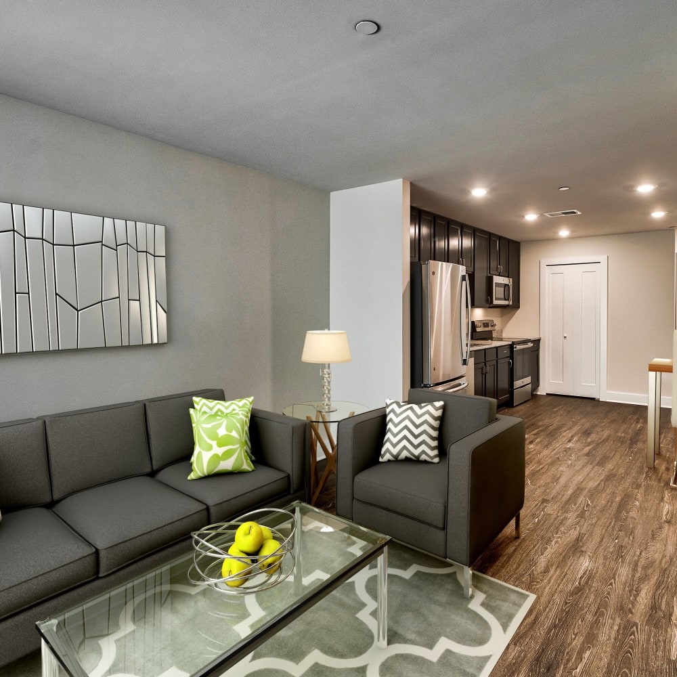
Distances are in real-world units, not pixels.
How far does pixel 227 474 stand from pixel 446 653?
4.61 ft

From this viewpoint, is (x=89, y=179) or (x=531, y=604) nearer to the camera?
(x=531, y=604)

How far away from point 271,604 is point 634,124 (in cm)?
313

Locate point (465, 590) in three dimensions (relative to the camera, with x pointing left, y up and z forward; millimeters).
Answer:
(-601, -1191, 2168)

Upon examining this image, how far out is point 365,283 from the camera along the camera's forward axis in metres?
4.11

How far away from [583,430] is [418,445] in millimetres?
3395

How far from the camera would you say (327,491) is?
3.41 m

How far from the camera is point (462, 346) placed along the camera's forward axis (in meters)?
4.60

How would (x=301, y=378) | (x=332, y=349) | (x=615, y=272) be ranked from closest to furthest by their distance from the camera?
(x=332, y=349) → (x=301, y=378) → (x=615, y=272)

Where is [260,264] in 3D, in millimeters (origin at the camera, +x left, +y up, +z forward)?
(627, 599, 3703)

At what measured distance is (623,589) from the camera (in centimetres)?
224

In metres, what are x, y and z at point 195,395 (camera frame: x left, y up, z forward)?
(0.94, -0.37, 3.01)

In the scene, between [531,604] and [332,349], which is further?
[332,349]

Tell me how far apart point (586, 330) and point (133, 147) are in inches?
256

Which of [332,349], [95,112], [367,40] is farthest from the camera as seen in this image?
[332,349]

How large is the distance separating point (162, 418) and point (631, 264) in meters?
6.55

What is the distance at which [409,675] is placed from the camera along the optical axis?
1.72 metres

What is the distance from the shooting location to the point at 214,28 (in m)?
1.79

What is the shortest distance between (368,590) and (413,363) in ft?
7.40

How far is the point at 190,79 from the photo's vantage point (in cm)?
219

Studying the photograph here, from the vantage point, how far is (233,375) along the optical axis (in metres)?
3.54

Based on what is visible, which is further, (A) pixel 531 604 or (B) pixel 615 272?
(B) pixel 615 272

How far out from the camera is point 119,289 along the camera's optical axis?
9.17 ft
